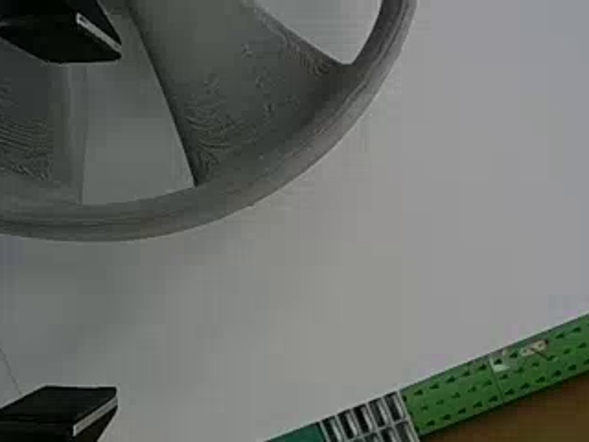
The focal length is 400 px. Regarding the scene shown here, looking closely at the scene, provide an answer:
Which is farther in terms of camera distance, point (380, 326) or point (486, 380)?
point (486, 380)

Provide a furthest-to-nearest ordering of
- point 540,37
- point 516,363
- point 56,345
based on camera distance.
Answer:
point 516,363 > point 56,345 > point 540,37

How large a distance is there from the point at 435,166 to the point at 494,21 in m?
0.102

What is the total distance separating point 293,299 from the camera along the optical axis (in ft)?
0.869

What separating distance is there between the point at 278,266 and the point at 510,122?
18.0 centimetres

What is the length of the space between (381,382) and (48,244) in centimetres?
24.1

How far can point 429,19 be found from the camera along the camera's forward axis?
0.253m

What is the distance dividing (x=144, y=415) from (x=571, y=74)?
365 millimetres

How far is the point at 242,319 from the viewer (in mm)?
268

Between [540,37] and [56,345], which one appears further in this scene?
[56,345]

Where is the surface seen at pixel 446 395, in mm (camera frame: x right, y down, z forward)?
(443, 509, 1122)

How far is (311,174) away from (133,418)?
8.08 inches

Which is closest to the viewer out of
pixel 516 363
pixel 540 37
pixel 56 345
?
pixel 540 37

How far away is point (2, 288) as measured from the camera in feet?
0.909

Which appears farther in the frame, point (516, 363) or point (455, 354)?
point (516, 363)

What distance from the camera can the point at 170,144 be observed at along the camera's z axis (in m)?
0.267

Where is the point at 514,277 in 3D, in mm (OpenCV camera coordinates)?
(146, 37, 253)

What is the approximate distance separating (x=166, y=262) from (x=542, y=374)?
1237 mm

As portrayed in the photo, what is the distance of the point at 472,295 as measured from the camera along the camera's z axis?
25.6 cm

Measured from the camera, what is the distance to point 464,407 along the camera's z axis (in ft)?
3.664

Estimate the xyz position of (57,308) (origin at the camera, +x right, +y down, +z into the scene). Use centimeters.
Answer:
(-15.8, 5.9, 27.5)

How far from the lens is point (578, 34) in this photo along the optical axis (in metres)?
0.246

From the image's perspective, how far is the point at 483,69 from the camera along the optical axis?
0.251 metres
